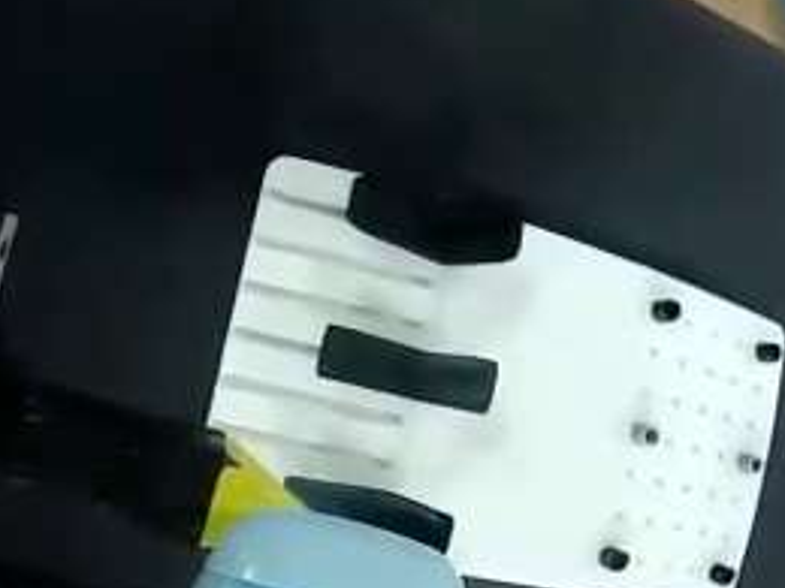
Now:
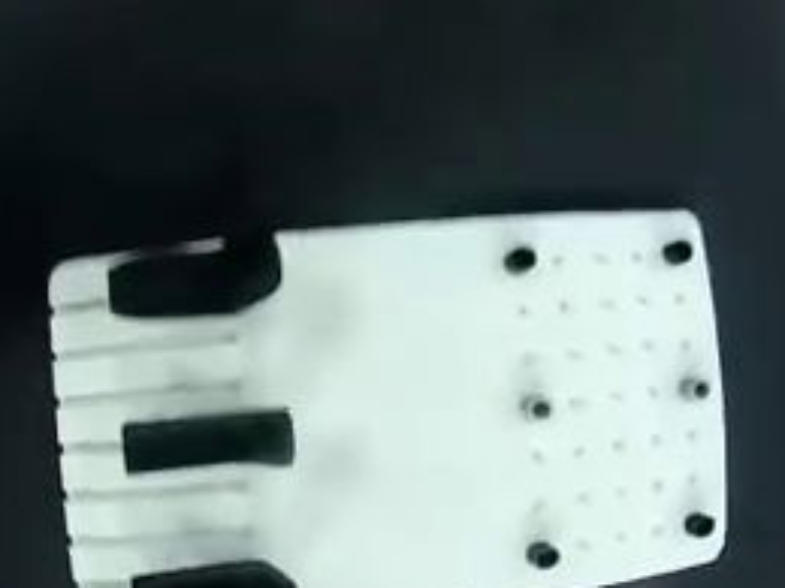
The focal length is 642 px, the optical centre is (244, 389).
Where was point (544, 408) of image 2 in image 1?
[650, 437]
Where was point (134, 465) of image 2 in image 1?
[321, 367]
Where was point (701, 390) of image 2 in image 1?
[754, 466]
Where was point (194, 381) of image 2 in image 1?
[382, 309]
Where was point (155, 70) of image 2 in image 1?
[415, 20]
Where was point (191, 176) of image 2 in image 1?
[426, 127]
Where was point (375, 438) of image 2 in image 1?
[520, 416]
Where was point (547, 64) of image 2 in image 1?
[717, 163]
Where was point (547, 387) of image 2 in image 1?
[653, 421]
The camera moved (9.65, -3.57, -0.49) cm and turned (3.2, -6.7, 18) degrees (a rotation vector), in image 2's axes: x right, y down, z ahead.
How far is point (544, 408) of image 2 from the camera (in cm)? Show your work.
Match in image 1: (650, 437)
Lens distortion: too large to triangulate
Depth by eye ≈ 23.3 cm
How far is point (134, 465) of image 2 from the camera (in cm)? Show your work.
Match in image 1: (321, 367)
Lens distortion: small
Corrected for the turn = (321, 367) rotated by (-3.2, 6.7, -18) degrees = (392, 367)
Shift in x = 392 − 134 = 258 px
Pixels from centre = 392 − 244 = 148 px
Depth = (focal length × move right − pixels from centre × move ahead) ÷ shift = (642 × 9.65 − 148 × (-0.49)) ÷ 258 = (6195.3 − (-72.52)) ÷ 258 = 6267.82 ÷ 258 = 24.3 cm
